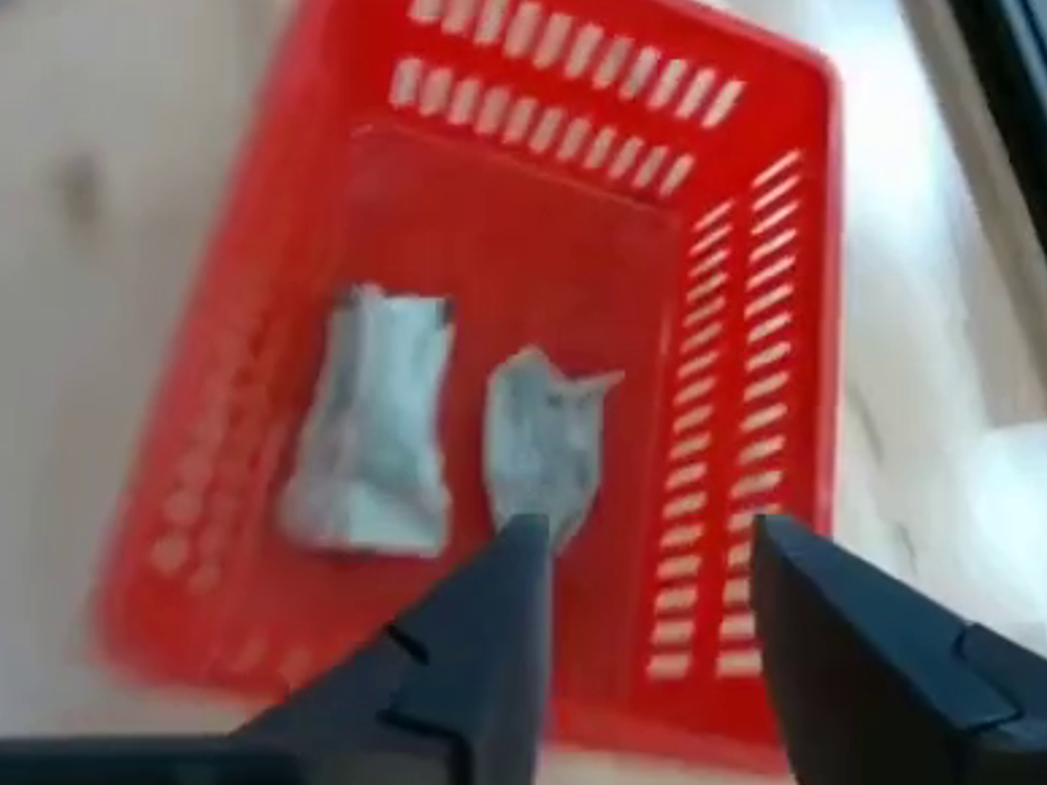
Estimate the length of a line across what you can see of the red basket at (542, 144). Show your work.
Physical size ~ 11.3 cm
Opposite edges: (198, 281), (832, 405)
Size in pixels = sqrt((832 - 198)**2 + (405 - 281)**2) = 646 px
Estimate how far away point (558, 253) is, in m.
0.22
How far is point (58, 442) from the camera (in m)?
0.17
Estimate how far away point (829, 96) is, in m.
0.19
